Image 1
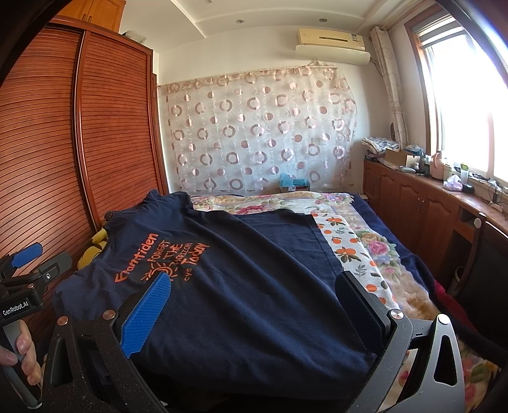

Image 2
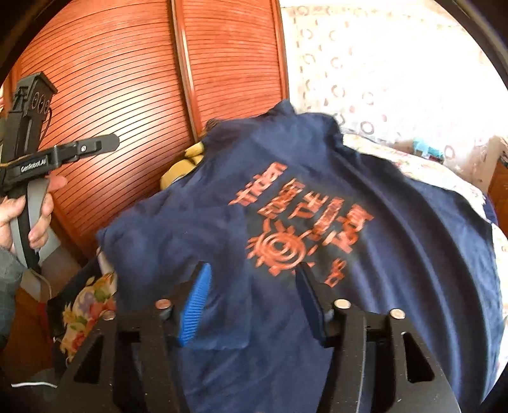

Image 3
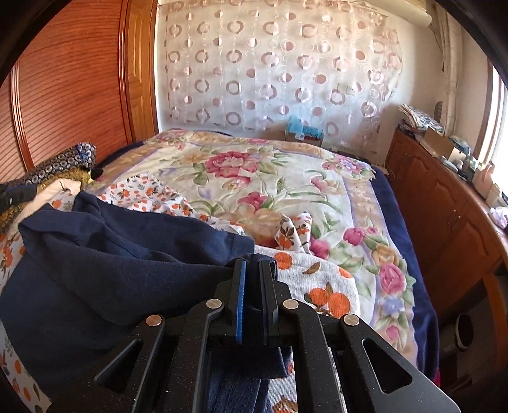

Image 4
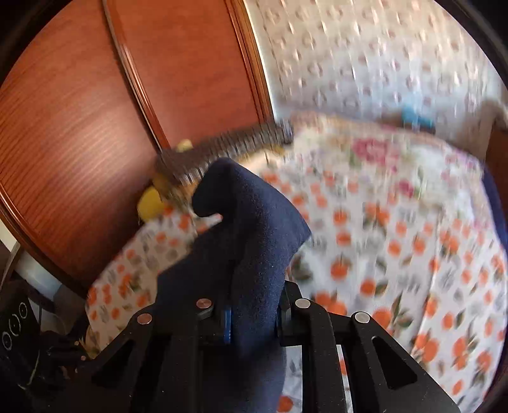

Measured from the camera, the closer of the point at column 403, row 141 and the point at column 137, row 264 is the point at column 137, row 264.
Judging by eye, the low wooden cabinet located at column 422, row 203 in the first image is 40.1 inches from the camera.
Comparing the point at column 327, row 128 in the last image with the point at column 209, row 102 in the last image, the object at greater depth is the point at column 327, row 128 in the last image.
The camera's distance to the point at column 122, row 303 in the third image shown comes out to 3.7 inches.
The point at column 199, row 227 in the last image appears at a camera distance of 12.4 inches.
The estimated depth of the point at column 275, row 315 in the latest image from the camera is 3.2 inches.
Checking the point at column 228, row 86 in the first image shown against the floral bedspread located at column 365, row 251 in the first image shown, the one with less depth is the floral bedspread located at column 365, row 251 in the first image shown.
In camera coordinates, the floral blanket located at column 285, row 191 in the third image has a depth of 29.1 inches.
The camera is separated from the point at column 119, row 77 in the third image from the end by 17.4 inches.
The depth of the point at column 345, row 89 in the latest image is 54.1 inches.
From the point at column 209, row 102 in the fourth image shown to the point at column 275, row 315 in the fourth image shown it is 39.5 inches.
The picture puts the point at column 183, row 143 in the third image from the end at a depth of 31.0 inches.
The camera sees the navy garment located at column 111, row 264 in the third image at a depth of 4.0 inches.
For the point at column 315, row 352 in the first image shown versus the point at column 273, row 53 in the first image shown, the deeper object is the point at column 273, row 53 in the first image shown.
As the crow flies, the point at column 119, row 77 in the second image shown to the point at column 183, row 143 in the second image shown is 16.6 inches.
